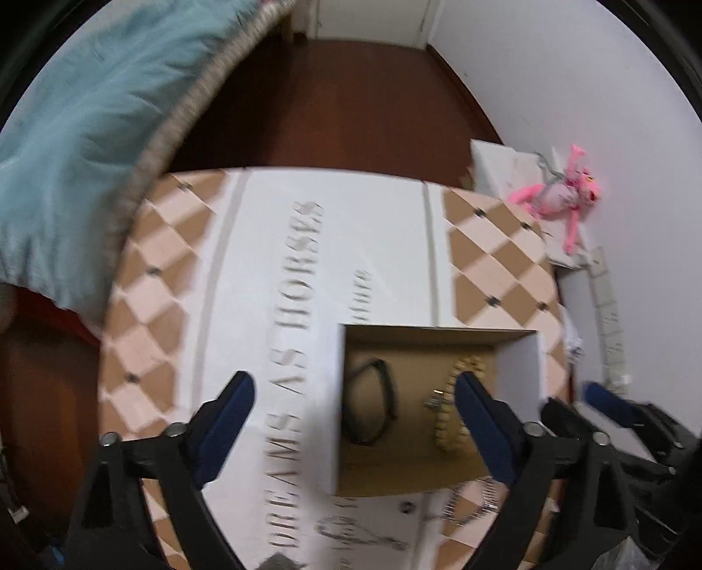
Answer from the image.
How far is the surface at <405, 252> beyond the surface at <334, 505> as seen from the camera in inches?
3.4

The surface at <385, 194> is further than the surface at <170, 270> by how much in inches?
2.3

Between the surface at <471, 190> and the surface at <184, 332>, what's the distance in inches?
33.8

